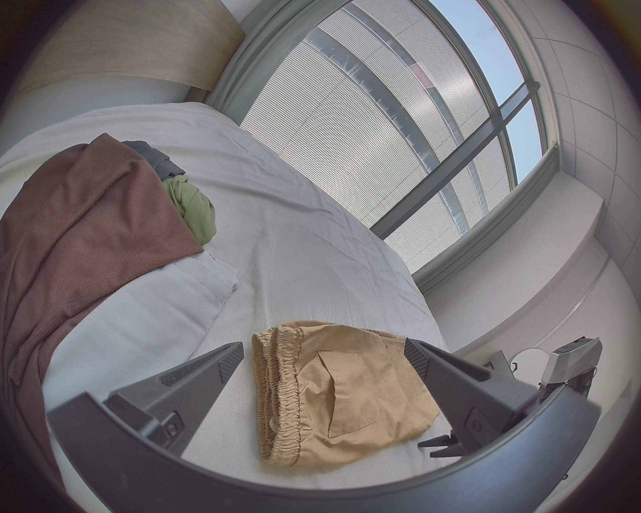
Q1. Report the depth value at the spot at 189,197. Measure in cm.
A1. Depth: 20.7cm.

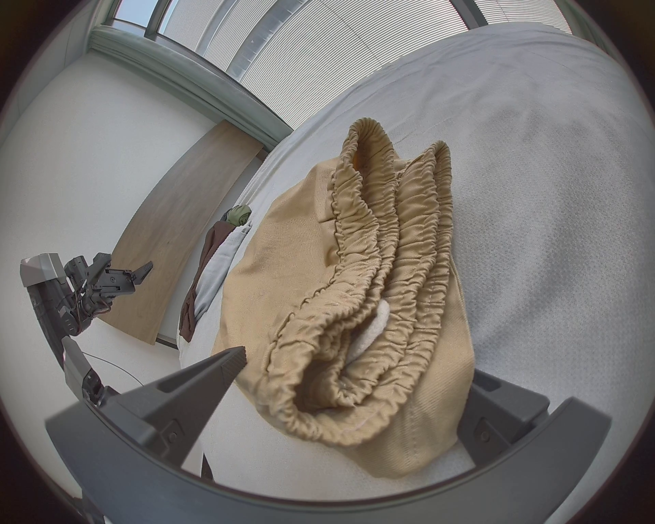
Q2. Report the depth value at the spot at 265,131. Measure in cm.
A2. Depth: 107.1cm.

